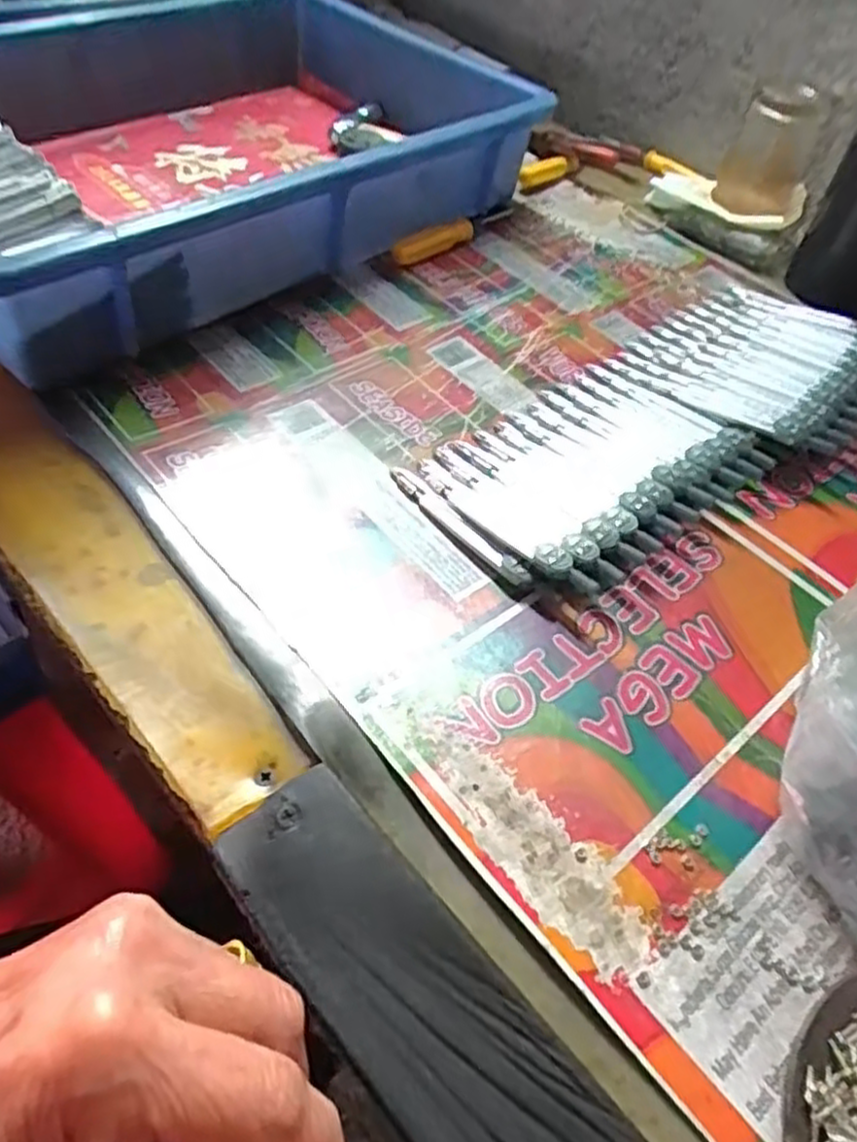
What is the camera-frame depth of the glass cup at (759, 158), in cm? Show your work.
Edges: (800, 84), (740, 215)
True size parallel to the image plane: about 10.7 cm
Apparent size = sqrt((800 - 740)^2 + (215 - 84)^2) = 144 px
Focal length: about 760 px
Distance from the camera = focal length * true size / apparent size = 760 * 10.7 / 144 = 56.5 cm
